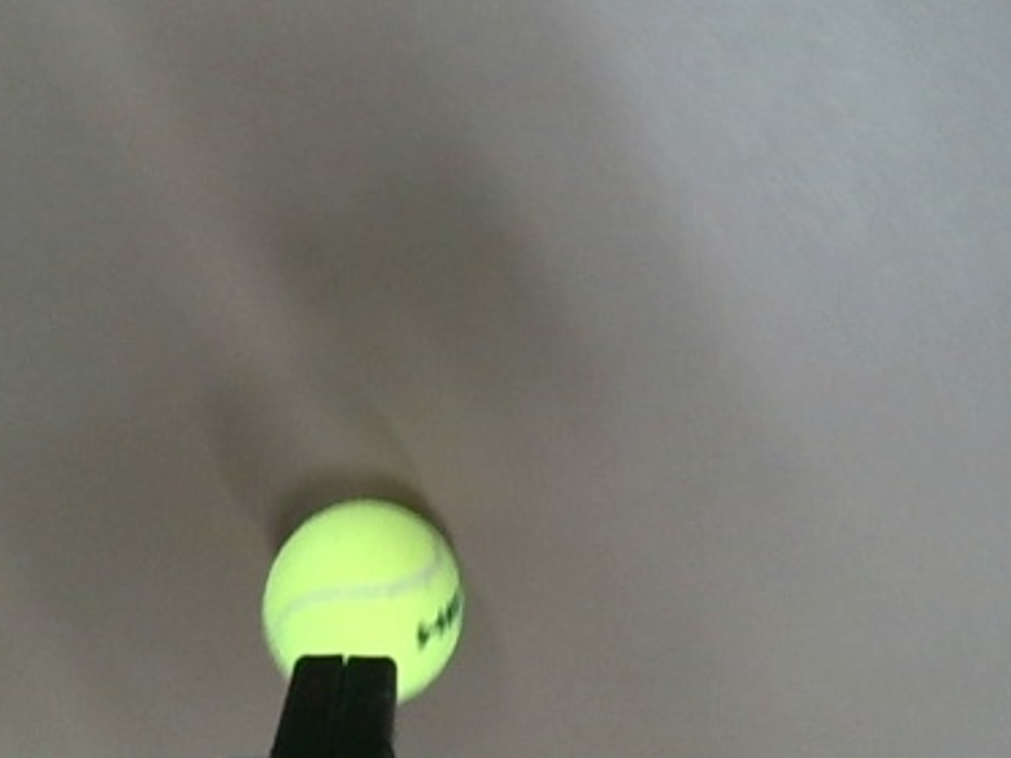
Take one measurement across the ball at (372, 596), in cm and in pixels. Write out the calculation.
Physical size ~ 6.5 cm
Edges: (266, 574), (463, 616)
Apparent size = sqrt((463 - 266)**2 + (616 - 574)**2) = 201 px
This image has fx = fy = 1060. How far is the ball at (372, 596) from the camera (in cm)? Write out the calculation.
Depth = focal length * physical size / apparent size = 1060 * 6.5 / 201 = 34.3 cm
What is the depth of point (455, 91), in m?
0.34
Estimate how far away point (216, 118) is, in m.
0.36
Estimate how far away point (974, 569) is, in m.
0.35
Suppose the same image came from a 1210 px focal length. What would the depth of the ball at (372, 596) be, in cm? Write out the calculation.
Depth = focal length * physical size / apparent size = 1210 * 6.5 / 201 = 39.1 cm
